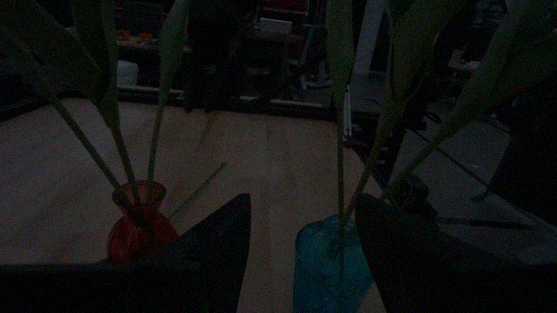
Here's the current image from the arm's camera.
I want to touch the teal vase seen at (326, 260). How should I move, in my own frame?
0.024m to the right; 0.087m down; 0.075m forward
